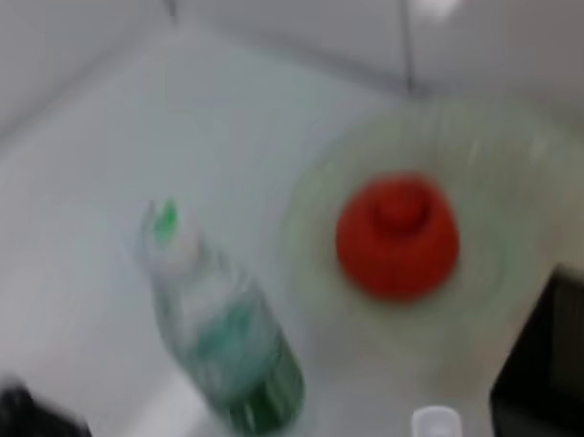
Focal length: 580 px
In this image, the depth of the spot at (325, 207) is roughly 462 mm.
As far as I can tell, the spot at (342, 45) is 586 mm from the camera.
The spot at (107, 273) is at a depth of 570 mm.
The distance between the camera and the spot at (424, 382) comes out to 393 mm.
